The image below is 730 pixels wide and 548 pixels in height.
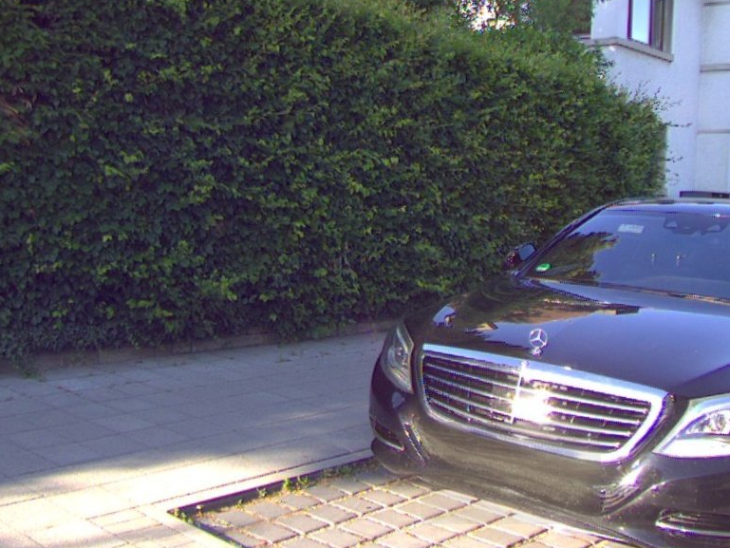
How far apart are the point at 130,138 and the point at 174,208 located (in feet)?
2.22

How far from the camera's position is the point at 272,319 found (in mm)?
8236

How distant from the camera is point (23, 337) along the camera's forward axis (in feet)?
20.3

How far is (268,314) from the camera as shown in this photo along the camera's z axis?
8169 millimetres

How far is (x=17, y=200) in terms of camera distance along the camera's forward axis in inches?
233

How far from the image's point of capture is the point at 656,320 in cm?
439

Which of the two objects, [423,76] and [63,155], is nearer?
[63,155]

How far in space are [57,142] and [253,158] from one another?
6.07 feet

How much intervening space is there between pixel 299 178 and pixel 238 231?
79cm

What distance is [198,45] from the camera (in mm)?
6743

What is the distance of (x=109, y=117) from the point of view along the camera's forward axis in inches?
248

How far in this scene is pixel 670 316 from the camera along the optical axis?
14.1ft

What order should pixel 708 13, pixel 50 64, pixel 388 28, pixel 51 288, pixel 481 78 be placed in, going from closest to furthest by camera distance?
pixel 50 64 → pixel 51 288 → pixel 388 28 → pixel 481 78 → pixel 708 13

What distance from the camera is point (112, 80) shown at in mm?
6210

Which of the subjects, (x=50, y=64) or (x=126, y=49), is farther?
(x=126, y=49)

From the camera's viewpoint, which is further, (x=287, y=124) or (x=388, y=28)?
(x=388, y=28)

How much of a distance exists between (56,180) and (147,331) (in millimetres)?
1489

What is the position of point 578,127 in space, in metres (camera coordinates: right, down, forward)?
(2.48, -1.70, 11.97)

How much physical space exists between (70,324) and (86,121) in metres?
1.43

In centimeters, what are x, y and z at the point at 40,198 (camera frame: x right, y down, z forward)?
(-215, -47, 599)

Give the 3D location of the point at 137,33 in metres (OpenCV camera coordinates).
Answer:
(-1.58, -1.62, 6.36)

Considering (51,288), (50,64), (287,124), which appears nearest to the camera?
(50,64)

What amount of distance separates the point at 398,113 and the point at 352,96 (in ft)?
2.39
